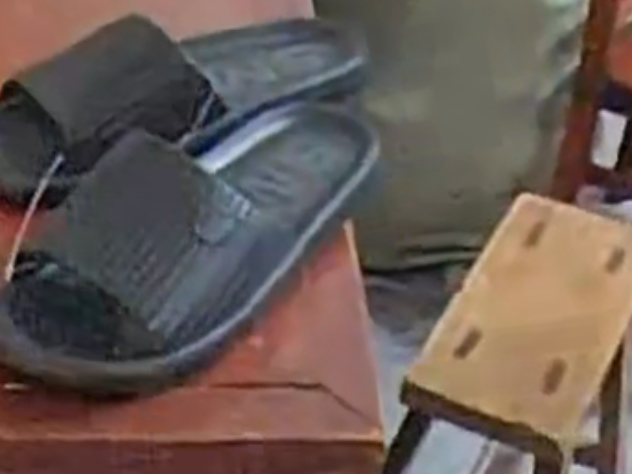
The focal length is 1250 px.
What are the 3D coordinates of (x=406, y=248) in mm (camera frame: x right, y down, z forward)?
(141, 18, 2006)

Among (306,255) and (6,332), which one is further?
(306,255)

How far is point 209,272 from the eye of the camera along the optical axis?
0.642 meters

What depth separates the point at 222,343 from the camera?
63.1 cm

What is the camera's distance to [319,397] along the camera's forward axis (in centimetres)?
62.7

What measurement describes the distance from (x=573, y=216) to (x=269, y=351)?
0.772 meters

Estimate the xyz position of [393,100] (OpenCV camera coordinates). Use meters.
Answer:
(0.103, -0.185, 1.733)

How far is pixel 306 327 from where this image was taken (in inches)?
25.84

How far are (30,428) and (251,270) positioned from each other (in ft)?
0.476

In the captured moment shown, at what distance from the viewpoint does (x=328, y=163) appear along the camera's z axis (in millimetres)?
756

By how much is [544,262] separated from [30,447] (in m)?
0.812

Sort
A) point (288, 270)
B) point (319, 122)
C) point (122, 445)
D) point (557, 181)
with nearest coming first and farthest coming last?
point (122, 445)
point (288, 270)
point (319, 122)
point (557, 181)

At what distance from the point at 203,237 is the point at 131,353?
7.3cm

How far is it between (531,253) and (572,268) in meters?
0.042

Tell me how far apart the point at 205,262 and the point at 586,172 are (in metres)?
1.438

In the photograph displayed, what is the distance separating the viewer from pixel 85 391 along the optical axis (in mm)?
612

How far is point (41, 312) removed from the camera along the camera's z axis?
0.615m

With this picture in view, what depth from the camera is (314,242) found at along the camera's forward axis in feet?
2.265

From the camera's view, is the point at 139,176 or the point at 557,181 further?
the point at 557,181

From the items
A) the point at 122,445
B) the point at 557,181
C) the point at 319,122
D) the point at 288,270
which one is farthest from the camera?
the point at 557,181

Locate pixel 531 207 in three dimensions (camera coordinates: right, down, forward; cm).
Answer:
(22.4, -3.0, 134.7)

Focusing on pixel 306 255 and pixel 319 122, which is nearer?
pixel 306 255

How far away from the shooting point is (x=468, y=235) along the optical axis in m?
2.022
